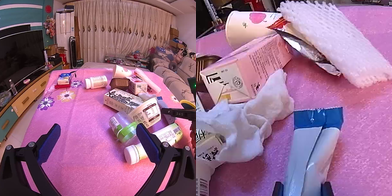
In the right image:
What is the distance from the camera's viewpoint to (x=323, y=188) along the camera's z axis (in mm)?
107

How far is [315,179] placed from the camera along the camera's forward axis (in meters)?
0.11

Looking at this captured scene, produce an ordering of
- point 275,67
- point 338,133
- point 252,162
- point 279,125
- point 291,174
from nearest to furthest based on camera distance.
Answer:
point 291,174 < point 338,133 < point 252,162 < point 279,125 < point 275,67

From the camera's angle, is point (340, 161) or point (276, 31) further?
point (276, 31)

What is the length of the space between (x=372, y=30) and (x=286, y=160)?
0.751 feet

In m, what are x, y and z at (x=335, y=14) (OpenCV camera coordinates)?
(0.053, -0.113, 0.243)

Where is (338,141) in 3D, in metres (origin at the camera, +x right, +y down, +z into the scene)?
(0.036, 0.035, 0.155)

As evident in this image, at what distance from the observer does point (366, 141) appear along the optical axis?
148 millimetres

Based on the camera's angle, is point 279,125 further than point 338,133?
Yes

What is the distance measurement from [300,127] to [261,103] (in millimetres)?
44

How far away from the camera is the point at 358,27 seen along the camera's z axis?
0.28 m

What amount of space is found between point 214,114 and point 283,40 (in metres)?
0.13

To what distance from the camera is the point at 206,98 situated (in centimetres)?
25.3

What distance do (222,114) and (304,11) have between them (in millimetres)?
159

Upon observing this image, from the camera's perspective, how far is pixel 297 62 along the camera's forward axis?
0.26m

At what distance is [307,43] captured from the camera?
214 mm

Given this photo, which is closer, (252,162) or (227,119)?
(227,119)

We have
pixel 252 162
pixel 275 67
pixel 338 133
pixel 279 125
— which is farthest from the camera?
pixel 275 67

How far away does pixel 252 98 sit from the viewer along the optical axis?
0.542 feet

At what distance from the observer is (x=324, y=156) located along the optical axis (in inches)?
4.83

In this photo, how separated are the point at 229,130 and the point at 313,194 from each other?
0.222 feet

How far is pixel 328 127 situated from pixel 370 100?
2.62 inches

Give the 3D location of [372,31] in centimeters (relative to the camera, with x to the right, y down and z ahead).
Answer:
(11.3, -10.3, 26.8)
